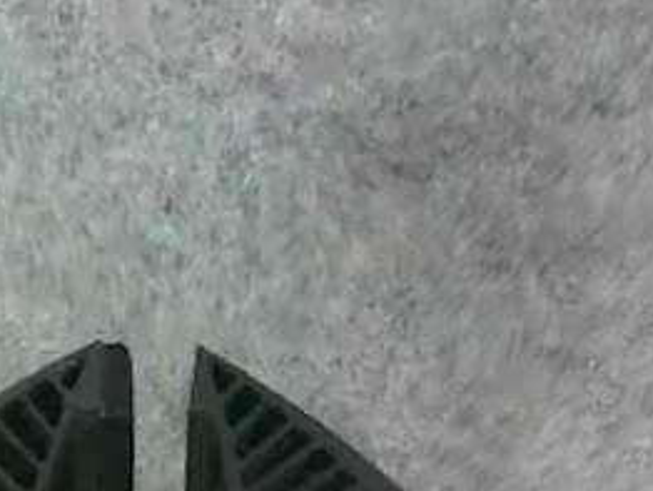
Question: Is distance camera to the spot at x=178, y=402 smaller than 11 cm?
Answer: nope

Question: From the spot at x=409, y=133, how far is the spot at x=275, y=98? Answer in a sentence.
Answer: The Euclidean distance from the spot at x=409, y=133 to the spot at x=275, y=98 measures 3.4 cm.

Question: Find the distance between the spot at x=128, y=262 and the spot at x=243, y=424. Reply in plain English.
Answer: Straight-line distance, the spot at x=128, y=262 to the spot at x=243, y=424: 14.4 cm.

Question: Please report the distance between the lens and the spot at x=243, y=424. Answer in a sentence.
Answer: From the lens, the spot at x=243, y=424 is about 11.9 cm away.

Question: Estimate the camera's range to the spot at x=409, y=133. Answer in a sentence.
Answer: Along the camera's viewing axis, the spot at x=409, y=133 is 27.4 cm out.

Question: What's the length of the vector from the spot at x=287, y=340 to the spot at x=233, y=210? Answer in a sentence.
Answer: The distance from the spot at x=287, y=340 to the spot at x=233, y=210 is 3.3 cm.

Question: What's the depth of the spot at x=287, y=340 in this frame? Answer in a sentence.
Answer: Relative to the camera, the spot at x=287, y=340 sits at a depth of 26.6 cm.

Question: Range to the spot at x=128, y=262? Answer in a sentence.
Answer: The spot at x=128, y=262 is at a depth of 25.7 cm.

